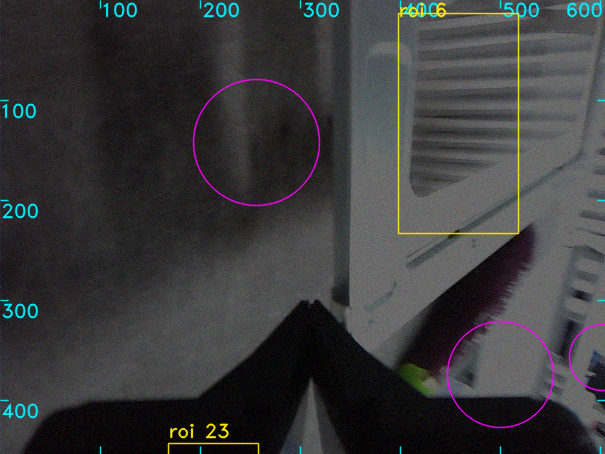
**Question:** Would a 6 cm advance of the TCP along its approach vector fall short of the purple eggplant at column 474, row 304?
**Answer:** yep

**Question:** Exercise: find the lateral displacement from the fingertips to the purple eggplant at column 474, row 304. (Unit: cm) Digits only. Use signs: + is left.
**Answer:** -10.8

